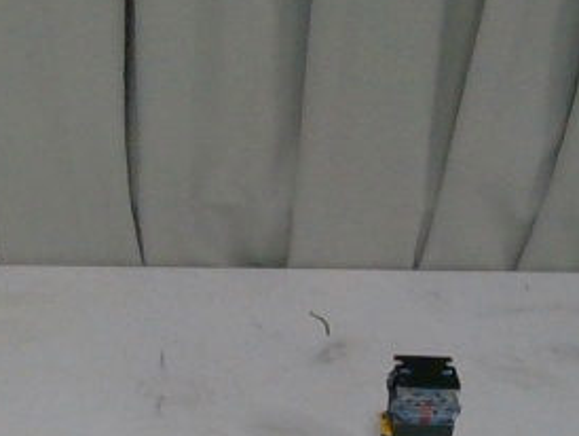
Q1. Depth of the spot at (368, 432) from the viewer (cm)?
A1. Close to 51.7 cm.

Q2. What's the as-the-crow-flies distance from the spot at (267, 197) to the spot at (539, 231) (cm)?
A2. It's about 22.2 cm.

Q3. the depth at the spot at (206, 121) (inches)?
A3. About 24.9 in from the camera.

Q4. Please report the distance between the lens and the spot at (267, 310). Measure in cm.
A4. Its depth is about 64.9 cm.

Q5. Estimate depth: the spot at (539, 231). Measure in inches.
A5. I'd say 27.4 in.

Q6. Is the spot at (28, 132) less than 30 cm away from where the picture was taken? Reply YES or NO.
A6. NO.

